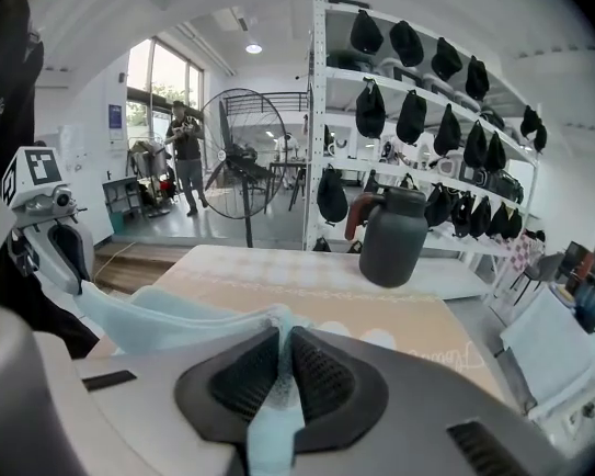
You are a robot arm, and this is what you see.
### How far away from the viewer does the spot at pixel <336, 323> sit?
about 27.5 cm

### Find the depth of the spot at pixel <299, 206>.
about 282.6 cm

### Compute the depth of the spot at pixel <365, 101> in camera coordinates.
about 59.3 cm

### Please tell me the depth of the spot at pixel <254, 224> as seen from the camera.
about 210.3 cm

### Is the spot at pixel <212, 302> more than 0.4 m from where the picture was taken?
no

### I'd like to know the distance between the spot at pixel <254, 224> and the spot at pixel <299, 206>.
about 100.2 cm

